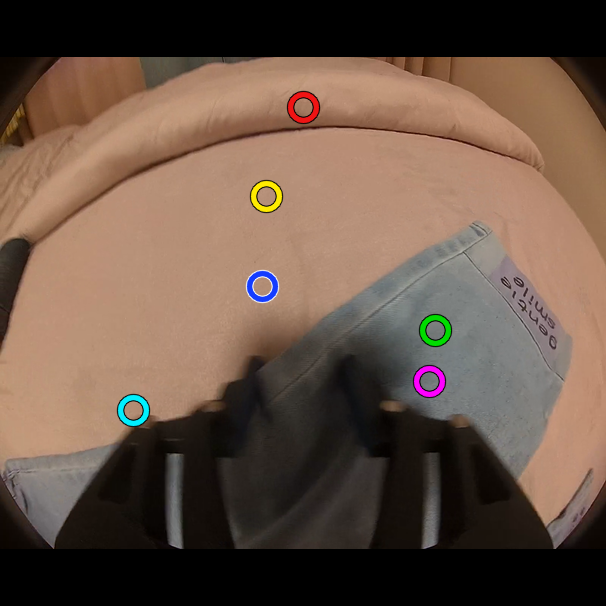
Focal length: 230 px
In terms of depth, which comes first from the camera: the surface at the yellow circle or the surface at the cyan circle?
the surface at the cyan circle
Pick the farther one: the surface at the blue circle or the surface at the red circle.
the surface at the red circle
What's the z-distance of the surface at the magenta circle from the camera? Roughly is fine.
11 cm
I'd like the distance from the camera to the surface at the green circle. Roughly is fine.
12 cm
